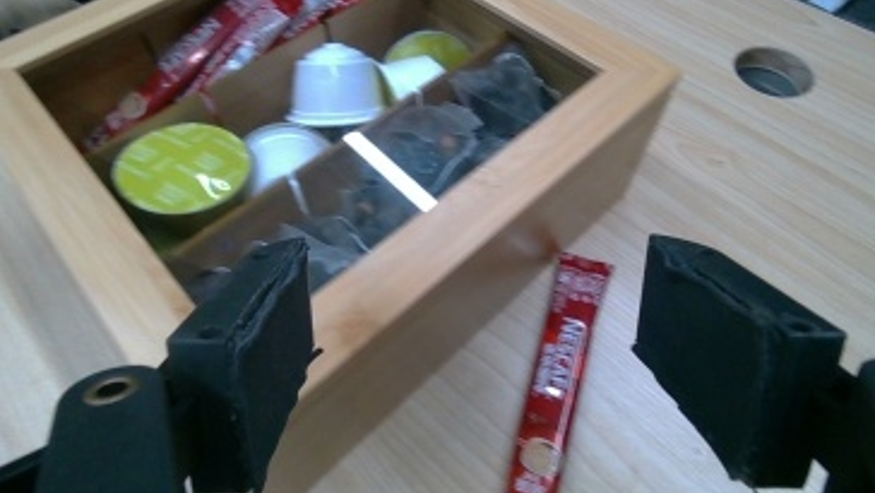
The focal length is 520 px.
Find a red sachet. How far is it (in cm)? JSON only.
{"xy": [582, 275], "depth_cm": 25.3}
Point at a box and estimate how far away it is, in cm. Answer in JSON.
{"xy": [402, 309], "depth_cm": 16.5}
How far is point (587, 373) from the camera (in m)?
0.24
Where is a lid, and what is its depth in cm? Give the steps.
Position in the image: (183, 167)
Opposite edges: (114, 168), (248, 168)
Apparent span = 248 - 114 = 134 px
Physical span ~ 5.3 cm
Distance from the camera = focal length * physical span / apparent span = 520 * 5.3 / 134 = 20.6 cm
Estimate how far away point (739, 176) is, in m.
0.30
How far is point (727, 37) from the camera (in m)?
0.36
